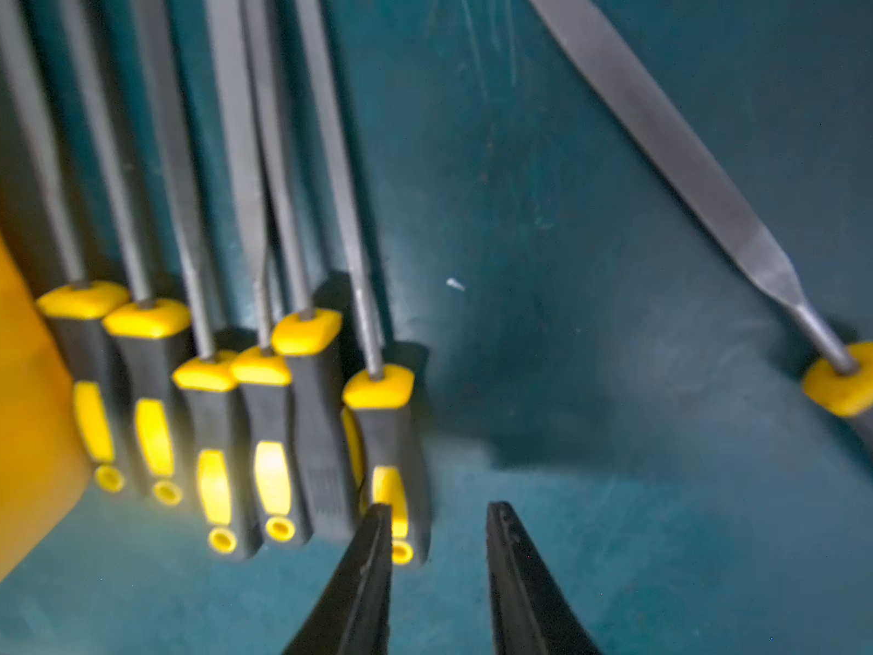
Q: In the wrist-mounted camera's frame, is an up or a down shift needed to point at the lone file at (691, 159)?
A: It's up.
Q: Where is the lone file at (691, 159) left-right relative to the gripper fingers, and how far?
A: Something like 5.5 cm right.
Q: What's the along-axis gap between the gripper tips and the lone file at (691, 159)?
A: 2.0 cm in the pointing direction.
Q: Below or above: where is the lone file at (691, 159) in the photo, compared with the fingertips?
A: In the photo, the lone file at (691, 159) is above the fingertips.
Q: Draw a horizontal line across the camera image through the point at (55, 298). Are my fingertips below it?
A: Yes.
